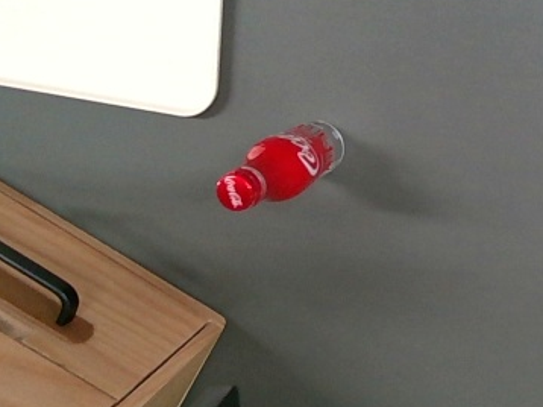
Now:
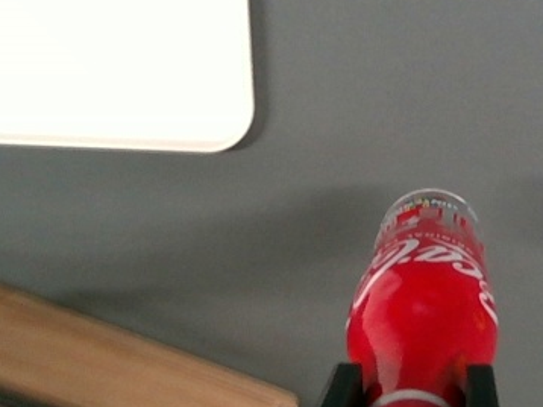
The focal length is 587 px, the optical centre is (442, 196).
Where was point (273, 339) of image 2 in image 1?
[215, 268]
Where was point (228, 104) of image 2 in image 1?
[201, 84]
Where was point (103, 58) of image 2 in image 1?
[122, 42]
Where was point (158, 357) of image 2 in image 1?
[128, 267]
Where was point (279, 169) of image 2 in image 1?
[233, 136]
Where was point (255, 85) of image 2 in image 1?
[222, 73]
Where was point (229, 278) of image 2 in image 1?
[188, 215]
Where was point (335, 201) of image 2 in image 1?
hidden
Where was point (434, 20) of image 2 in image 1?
[351, 40]
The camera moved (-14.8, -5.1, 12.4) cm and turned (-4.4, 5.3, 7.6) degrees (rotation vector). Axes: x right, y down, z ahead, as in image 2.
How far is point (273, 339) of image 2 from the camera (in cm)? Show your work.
Match in image 1: (215, 268)
Lens distortion: small
Corrected for the turn = (215, 268) rotated by (4.4, -5.3, -7.6) degrees = (162, 259)
Disparity in x = 162 - 273 = -111 px
Pixels from centre = 162 - 442 = -280 px
Depth = (focal length * move right - pixels from centre * move ahead) / disparity = (587 * (-14.8) - (-280) * 12.4) / (-111) = (-8687.6 - (-3472)) / (-111) = -5215.6 / (-111) = 47.0 cm
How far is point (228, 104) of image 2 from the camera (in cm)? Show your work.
Match in image 1: (201, 84)
Lens distortion: small
Corrected for the turn = (201, 84) rotated by (4.4, -5.3, -7.6) degrees = (114, 69)
Disparity in x = 114 - 228 = -114 px
Pixels from centre = 114 - 442 = -328 px
Depth = (focal length * move right - pixels from centre * move ahead) / disparity = (587 * (-14.8) - (-328) * 12.4) / (-114) = (-8687.6 - (-4067.2)) / (-114) = -4620.4 / (-114) = 40.5 cm
